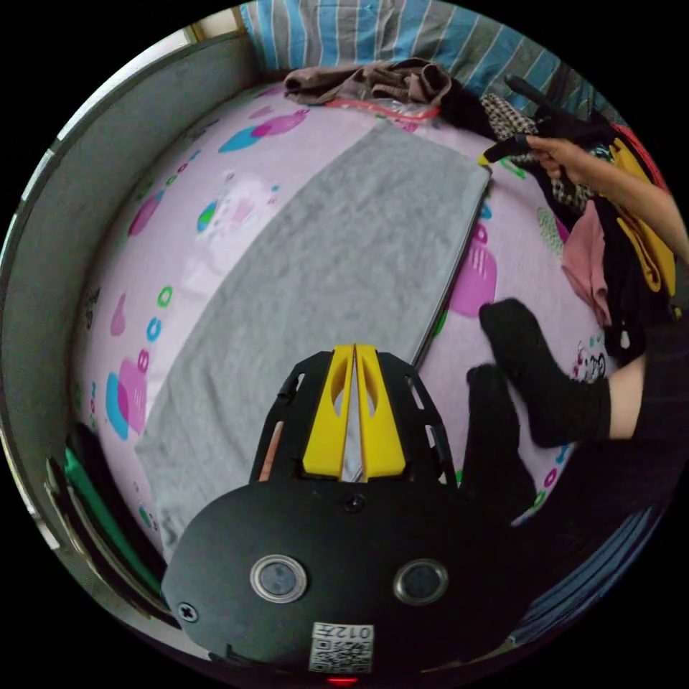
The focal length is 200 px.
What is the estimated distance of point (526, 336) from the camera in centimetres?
18.1

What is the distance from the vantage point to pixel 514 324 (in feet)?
0.628

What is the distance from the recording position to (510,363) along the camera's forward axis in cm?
18.5
